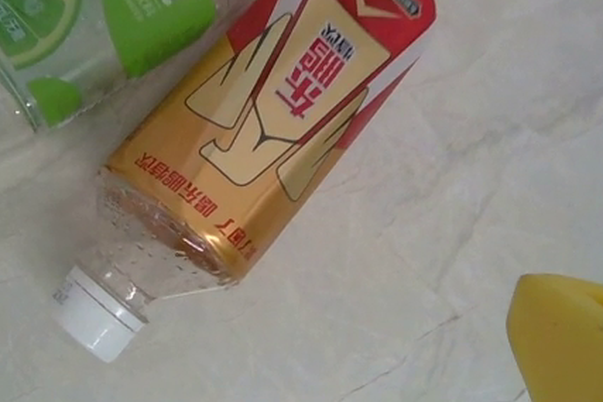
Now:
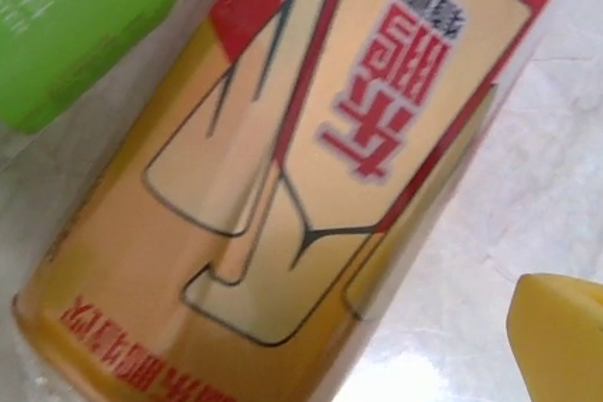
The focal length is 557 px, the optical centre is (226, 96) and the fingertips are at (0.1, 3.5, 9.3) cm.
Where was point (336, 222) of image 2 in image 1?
[277, 134]
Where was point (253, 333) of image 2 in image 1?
[230, 176]
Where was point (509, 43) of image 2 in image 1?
[376, 67]
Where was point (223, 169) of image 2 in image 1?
[226, 99]
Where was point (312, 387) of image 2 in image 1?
[256, 216]
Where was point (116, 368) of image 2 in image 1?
[163, 181]
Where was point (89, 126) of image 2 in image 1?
[140, 97]
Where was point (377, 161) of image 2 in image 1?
[301, 110]
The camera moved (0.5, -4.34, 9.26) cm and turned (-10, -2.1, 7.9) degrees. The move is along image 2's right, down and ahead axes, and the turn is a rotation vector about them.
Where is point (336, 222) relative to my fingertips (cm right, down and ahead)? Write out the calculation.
Match in image 1: (277, 134)
Lens distortion: small
Without the rotation = (277, 134) rotated by (10, 2.1, -7.9) degrees = (296, 28)
Disparity in y = 28 − 222 = -194 px
Pixels from centre = 28 − 96 = -68 px
Depth = (focal length × move down − pixels from centre × move ahead) ÷ disparity = (557 × (-4.34) − (-68) × 9.26) ÷ (-194) = (-2417.38 − (-629.68)) ÷ (-194) = -1787.7 ÷ (-194) = 9.2 cm
Right of the camera = (x − centre x) × depth ÷ focal length = (336 − 226) × 9.2 ÷ 557 = 1.8 cm
Down from the camera = (y − centre y) × depth ÷ focal length = (222 − 96) × 9.2 ÷ 557 = 2.1 cm
From the fingertips = (right, down, depth) − fingertips = (1.8, 2.1, 9.2) − (0.1, 3.5, 9.3) = (1.7, -1.4, -0.1) cm
Between the fingers? maybe
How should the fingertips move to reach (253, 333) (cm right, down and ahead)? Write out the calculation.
Match in image 1: (230, 176)
Lens distortion: small
Without the rotation = (230, 176) rotated by (10, 2.1, -7.9) degrees = (254, 76)
Disparity in y = 76 − 333 = -257 px
Pixels from centre = 76 − 96 = -20 px
Depth = (focal length × move down − pixels from centre × move ahead) ÷ disparity = (557 × (-4.34) − (-20) × 9.26) ÷ (-257) = (-2417.38 − (-185.2)) ÷ (-257) = -2232.18 ÷ (-257) = 8.7 cm
Right of the camera = (x − centre x) × depth ÷ focal length = (253 − 226) × 8.7 ÷ 557 = 0.4 cm
Down from the camera = (y − centre y) × depth ÷ focal length = (333 − 96) × 8.7 ÷ 557 = 3.7 cm
From the fingertips = (right, down, depth) − fingertips = (0.4, 3.7, 8.7) − (0.1, 3.5, 9.3) = (0.3, 0.2, -0.6) cm
Between the fingers? yes
